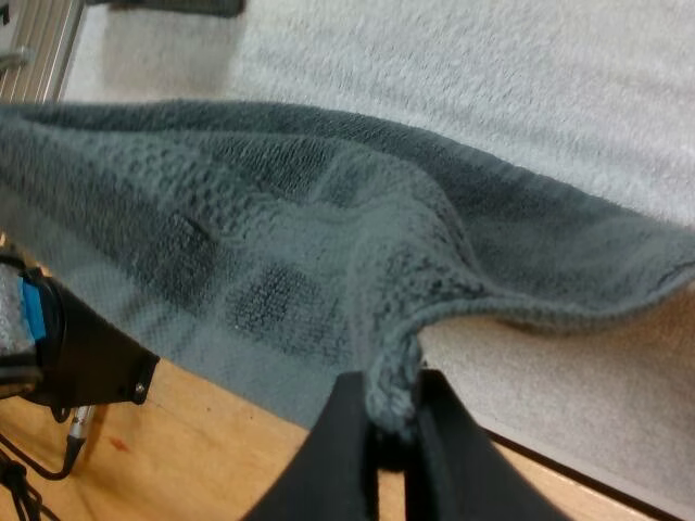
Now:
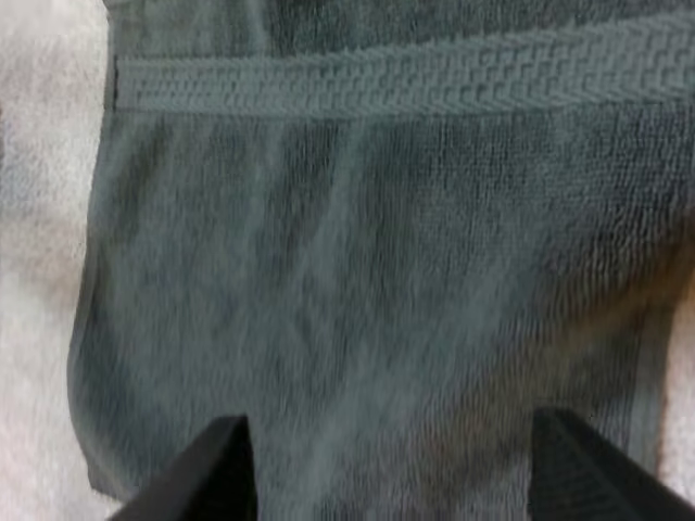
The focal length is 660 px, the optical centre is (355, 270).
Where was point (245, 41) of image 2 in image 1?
out of view
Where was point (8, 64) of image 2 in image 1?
out of view
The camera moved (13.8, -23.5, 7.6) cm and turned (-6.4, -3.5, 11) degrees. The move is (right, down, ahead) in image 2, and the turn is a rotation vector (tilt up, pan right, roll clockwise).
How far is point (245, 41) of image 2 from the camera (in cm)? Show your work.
Same point in image 1: out of view, so can't triangulate
Depth ≈ 29.5 cm
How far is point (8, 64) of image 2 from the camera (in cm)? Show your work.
Same point in image 1: out of view, so can't triangulate
Depth ≈ 39.8 cm
